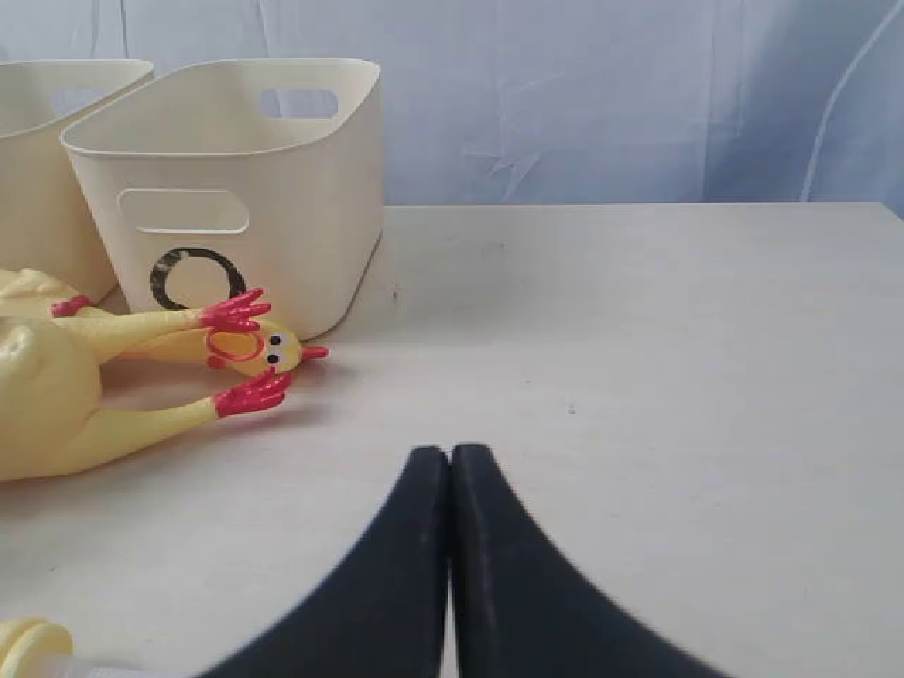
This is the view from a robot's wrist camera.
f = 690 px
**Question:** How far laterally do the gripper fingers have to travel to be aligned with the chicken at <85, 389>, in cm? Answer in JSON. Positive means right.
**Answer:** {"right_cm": -19.1}

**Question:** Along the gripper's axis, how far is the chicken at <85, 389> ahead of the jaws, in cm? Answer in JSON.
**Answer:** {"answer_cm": 23.6}

